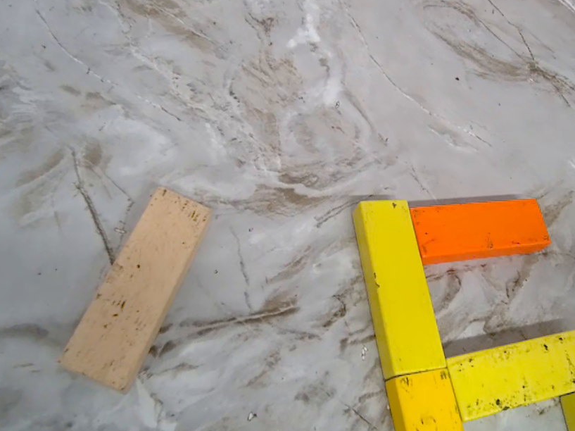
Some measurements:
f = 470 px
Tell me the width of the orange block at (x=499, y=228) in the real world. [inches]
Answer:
1.2 inches
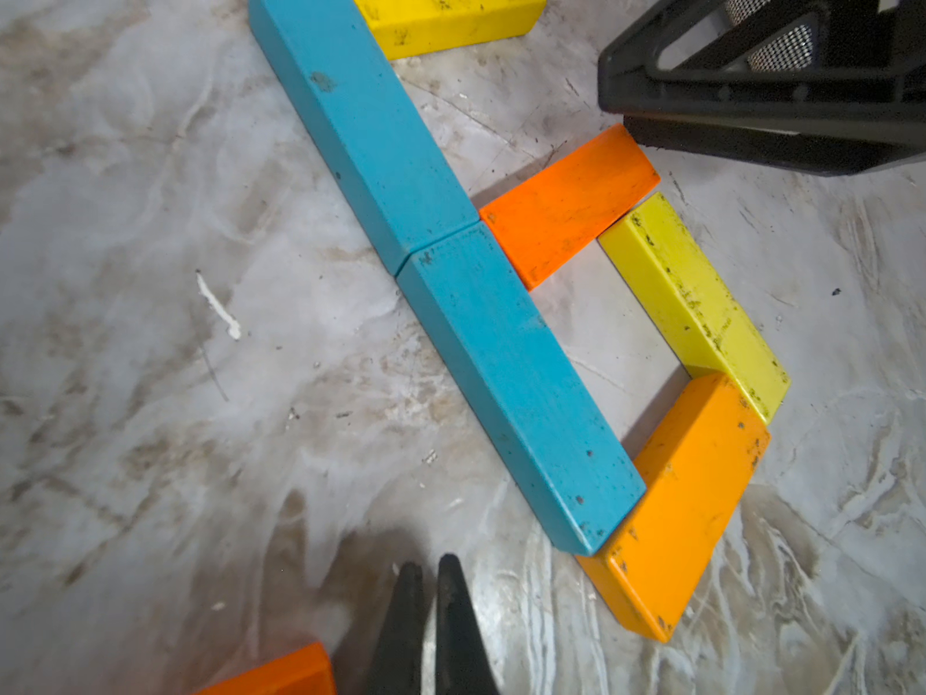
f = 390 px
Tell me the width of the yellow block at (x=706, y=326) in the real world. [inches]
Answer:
1.2 inches
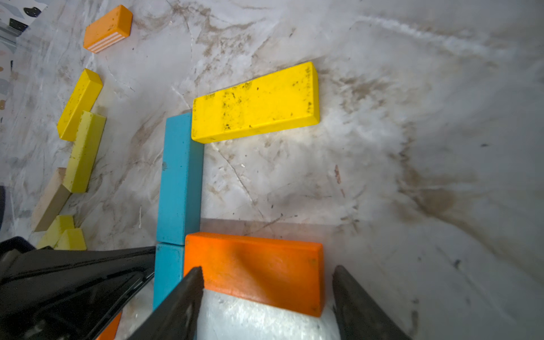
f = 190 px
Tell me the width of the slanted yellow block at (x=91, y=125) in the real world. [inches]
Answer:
1.1 inches
